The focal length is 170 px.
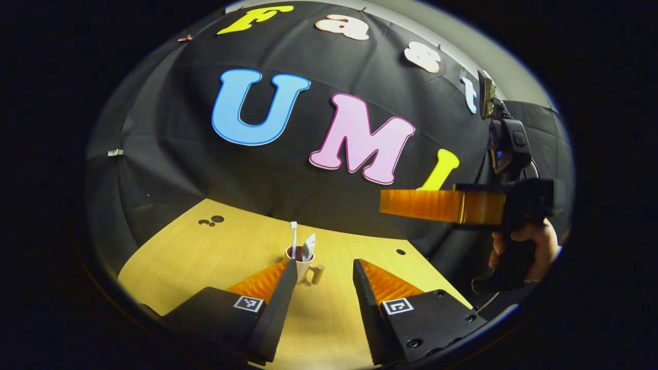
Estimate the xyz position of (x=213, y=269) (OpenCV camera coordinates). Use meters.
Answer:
(-0.316, 0.253, 0.318)

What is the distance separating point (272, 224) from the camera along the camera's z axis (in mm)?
647

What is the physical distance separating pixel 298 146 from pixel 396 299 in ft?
1.76

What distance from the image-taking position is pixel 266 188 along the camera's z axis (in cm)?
60.3

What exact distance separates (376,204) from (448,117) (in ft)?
1.93

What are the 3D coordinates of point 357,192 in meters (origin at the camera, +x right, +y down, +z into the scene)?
(0.113, 0.021, 0.645)

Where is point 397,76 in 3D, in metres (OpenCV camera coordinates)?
(0.278, -0.511, 0.471)

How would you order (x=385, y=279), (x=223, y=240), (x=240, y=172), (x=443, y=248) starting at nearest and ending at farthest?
1. (x=385, y=279)
2. (x=223, y=240)
3. (x=240, y=172)
4. (x=443, y=248)

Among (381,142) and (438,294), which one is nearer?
(438,294)

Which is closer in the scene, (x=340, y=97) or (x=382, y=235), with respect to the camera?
(x=340, y=97)

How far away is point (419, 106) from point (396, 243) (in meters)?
0.77

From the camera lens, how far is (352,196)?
0.65 meters

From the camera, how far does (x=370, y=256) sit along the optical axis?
61.5 cm

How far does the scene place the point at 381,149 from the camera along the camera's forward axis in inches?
22.56

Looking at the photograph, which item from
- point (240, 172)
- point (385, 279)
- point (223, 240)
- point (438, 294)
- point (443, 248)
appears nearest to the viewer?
point (438, 294)

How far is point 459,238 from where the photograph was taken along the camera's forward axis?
1.955ft

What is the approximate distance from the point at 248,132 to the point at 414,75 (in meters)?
0.71

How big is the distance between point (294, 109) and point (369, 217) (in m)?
0.58

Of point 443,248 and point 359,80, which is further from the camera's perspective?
point 443,248

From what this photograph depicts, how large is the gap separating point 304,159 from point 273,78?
0.35m

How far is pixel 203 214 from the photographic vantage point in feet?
1.71

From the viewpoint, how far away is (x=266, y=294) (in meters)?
0.08

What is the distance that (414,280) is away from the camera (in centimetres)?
48.2
